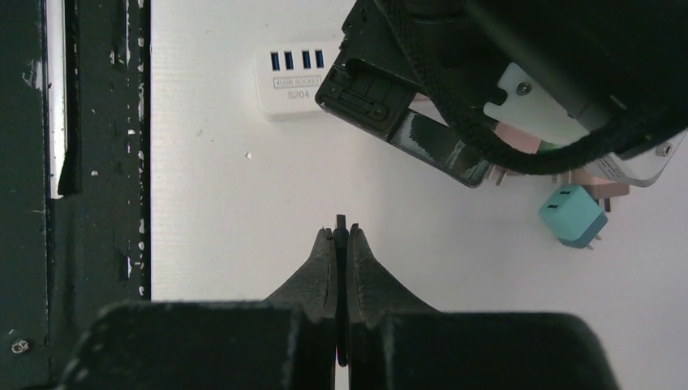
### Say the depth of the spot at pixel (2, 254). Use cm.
23.4 centimeters

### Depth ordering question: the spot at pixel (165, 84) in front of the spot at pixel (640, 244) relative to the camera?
Yes

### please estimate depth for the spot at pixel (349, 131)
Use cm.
28.7 centimeters

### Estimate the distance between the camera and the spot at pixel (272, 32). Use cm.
27.0 centimeters

